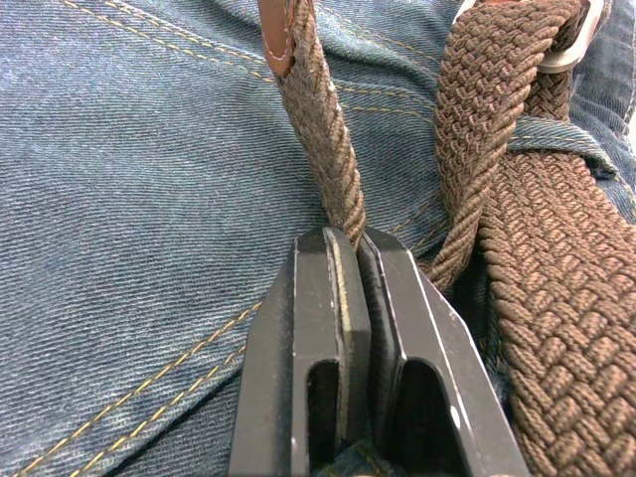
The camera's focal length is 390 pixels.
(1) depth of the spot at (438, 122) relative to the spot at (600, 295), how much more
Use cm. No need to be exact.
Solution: 4 centimeters.
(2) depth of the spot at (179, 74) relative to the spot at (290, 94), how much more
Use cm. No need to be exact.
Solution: 3 centimeters.
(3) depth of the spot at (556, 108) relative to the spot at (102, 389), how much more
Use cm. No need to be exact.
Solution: 4 centimeters.
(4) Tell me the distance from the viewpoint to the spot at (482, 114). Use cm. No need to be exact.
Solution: 9 centimeters.
